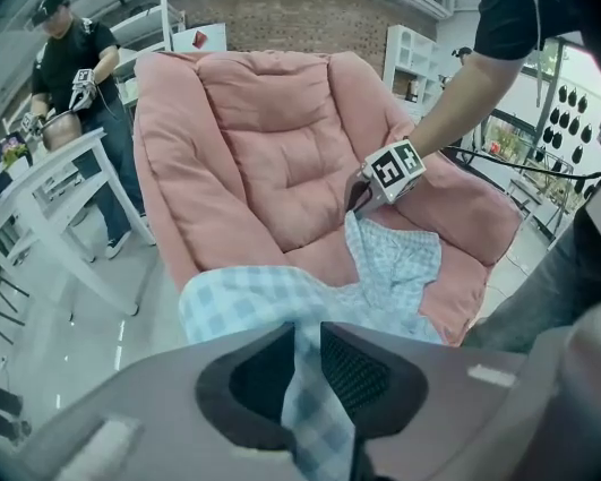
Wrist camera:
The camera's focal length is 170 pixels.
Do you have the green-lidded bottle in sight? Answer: No
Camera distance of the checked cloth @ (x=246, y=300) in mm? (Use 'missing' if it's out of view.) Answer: 116 mm
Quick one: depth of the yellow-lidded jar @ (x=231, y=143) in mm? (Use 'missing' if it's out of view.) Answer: missing
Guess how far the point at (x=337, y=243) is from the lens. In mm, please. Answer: 437 mm
